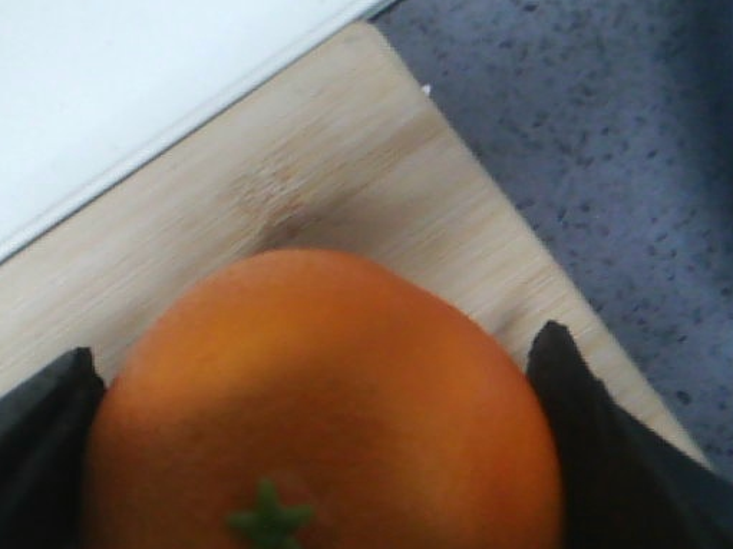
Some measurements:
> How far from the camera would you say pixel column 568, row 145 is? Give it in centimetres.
18.0
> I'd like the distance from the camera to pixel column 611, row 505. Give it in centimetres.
8.9
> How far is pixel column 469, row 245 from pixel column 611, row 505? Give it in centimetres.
8.1
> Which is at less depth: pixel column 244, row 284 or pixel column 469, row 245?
pixel column 244, row 284
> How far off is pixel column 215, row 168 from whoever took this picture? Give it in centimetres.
16.8
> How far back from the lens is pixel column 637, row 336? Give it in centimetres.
17.1
